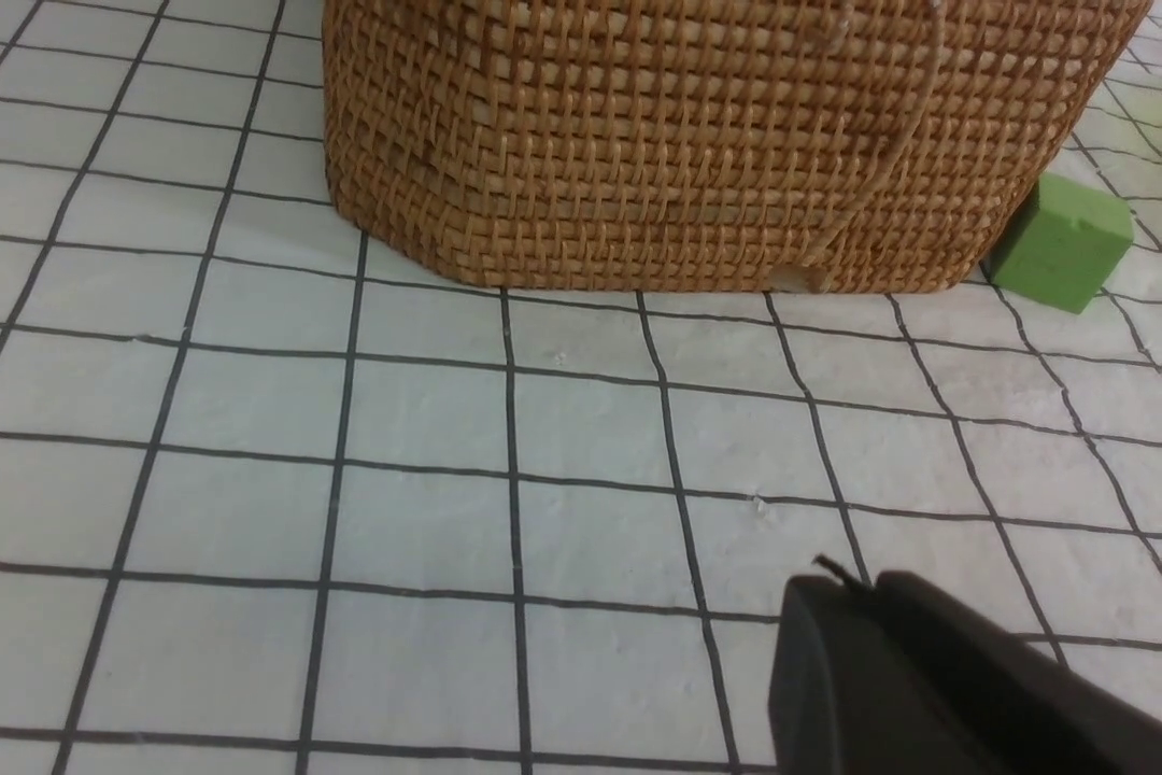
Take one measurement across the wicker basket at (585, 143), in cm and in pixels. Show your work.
Actual span ≈ 25.3 cm
Edges: (325, 145), (1060, 145)
Apparent span = 1060 - 325 = 735 px
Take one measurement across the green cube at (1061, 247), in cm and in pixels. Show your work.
Actual span ≈ 4.7 cm
Edges: (1030, 297), (1099, 190)
Apparent span = √((1099 - 1030)² + (297 - 190)²) = 127 px
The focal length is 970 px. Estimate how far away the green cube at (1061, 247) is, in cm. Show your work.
Distance = focal length × actual span / apparent span = 970 × 4.7 / 127 = 35.9 cm
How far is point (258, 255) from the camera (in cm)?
32.9
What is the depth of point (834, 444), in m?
0.307
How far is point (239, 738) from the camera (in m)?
0.210
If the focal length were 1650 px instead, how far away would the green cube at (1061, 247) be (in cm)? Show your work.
Distance = focal length × actual span / apparent span = 1650 × 4.7 / 127 = 61.1 cm
